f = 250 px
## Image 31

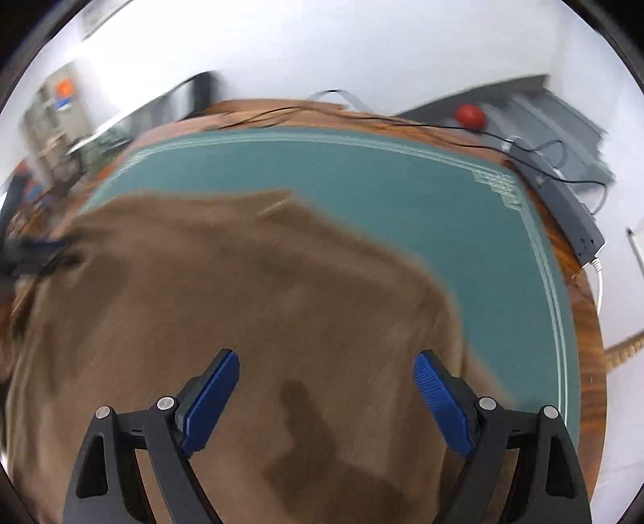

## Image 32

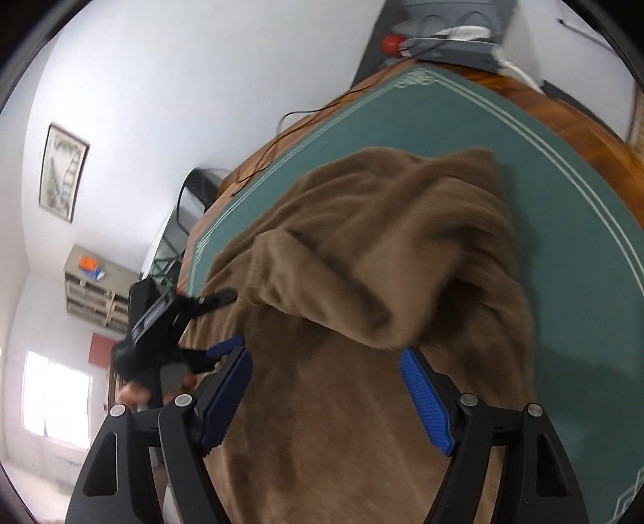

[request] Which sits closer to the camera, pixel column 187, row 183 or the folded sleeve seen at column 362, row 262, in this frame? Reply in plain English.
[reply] I'd say the folded sleeve seen at column 362, row 262.
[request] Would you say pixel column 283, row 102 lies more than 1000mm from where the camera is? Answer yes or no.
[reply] Yes
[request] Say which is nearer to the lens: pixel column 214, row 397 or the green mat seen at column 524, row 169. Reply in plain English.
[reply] It's pixel column 214, row 397.
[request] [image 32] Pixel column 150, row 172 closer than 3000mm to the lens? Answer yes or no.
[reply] Yes
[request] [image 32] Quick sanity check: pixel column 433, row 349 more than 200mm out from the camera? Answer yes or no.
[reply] No
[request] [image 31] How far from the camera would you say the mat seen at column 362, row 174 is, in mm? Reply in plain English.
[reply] About 250mm.
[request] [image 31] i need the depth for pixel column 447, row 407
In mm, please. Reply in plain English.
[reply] The camera is 74mm from pixel column 447, row 407.
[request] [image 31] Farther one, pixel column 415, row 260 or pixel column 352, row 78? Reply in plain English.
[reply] It's pixel column 352, row 78.
